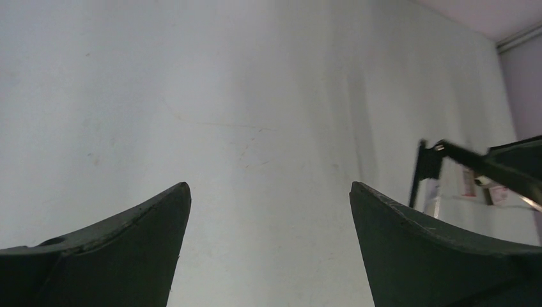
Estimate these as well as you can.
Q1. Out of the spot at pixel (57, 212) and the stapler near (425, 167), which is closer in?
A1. The spot at pixel (57, 212).

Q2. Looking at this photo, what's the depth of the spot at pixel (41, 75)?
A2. Around 296 mm.

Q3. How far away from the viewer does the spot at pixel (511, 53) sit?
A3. Around 786 mm.

